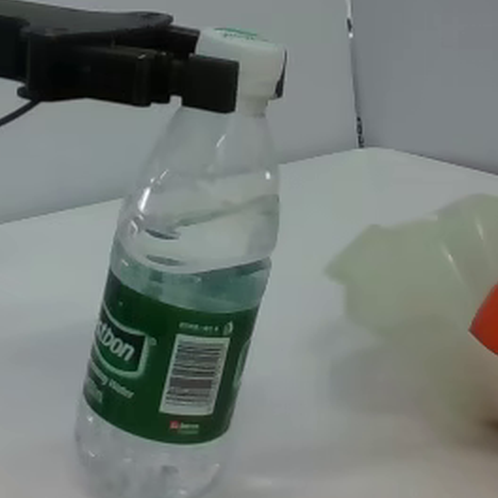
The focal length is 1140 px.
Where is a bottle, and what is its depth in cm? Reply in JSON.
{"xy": [195, 240], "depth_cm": 40.2}
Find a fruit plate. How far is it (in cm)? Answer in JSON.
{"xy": [417, 282], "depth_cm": 55.0}
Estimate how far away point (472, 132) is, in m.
0.90
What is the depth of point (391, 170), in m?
0.93
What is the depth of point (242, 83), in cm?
40.5
